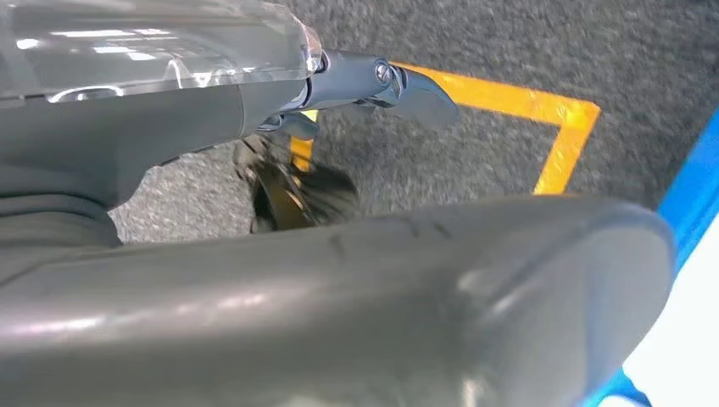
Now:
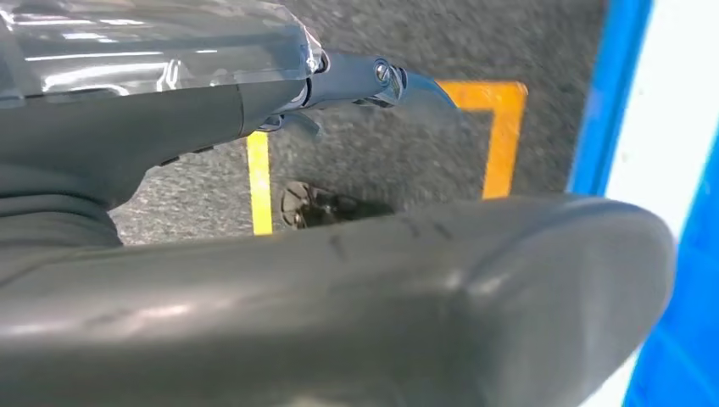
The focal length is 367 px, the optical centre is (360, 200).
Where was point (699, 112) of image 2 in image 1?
out of view
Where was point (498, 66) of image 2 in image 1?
[576, 82]
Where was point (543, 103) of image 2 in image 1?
[613, 128]
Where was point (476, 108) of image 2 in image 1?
[544, 120]
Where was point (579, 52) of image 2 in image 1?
[667, 85]
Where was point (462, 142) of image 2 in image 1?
[519, 152]
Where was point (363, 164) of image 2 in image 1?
[415, 152]
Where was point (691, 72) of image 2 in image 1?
out of view
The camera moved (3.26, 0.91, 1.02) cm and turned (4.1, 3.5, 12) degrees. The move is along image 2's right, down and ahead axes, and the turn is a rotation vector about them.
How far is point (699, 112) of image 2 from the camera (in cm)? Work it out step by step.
Same point in image 1: out of view, so can't triangulate
Depth ≈ 49.7 cm
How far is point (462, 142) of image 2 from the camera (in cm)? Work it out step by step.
Same point in image 1: (519, 152)
Lens distortion: small
With the camera's turn undone = (519, 152) rotated by (-4.1, -3.5, -12) degrees = (482, 151)
Disparity in x = 482 - 462 = 20 px
Pixels from centre = 482 - 360 = 122 px
Depth = (focal length * move right - pixels from centre * move ahead) / disparity = (367 * 3.26 - 122 * 1.02) / 20 = (1196.42 - 124.44) / 20 = 1071.98 / 20 = 53.6 cm
